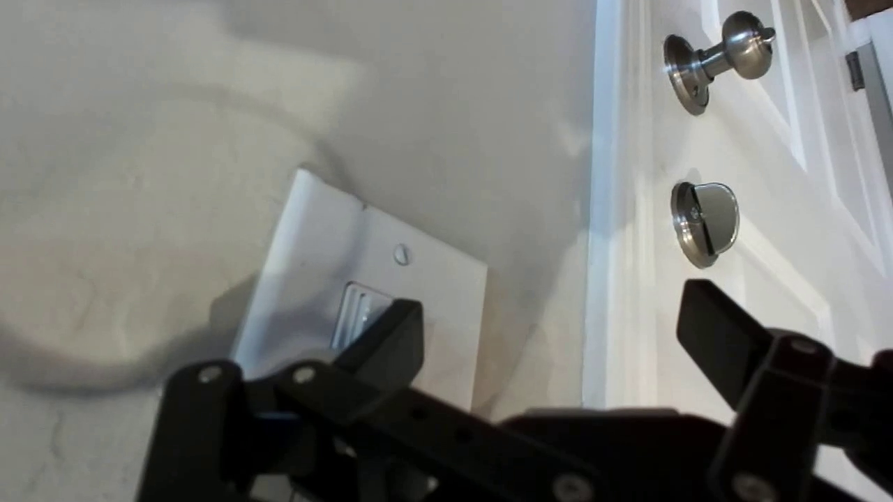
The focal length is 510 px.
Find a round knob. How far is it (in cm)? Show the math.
Pixel: (748, 37)
Edge pixels: (723, 41), (771, 49)
Size in the image = sqrt((771 - 723)**2 + (49 - 41)**2) = 49 px
True size ~ 3.4 cm
Distance = focal length * true size / size in the image = 510 * 3.4 / 49 = 35.4 cm
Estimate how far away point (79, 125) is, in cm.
11.9
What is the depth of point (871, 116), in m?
1.210
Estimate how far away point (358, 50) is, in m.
0.182
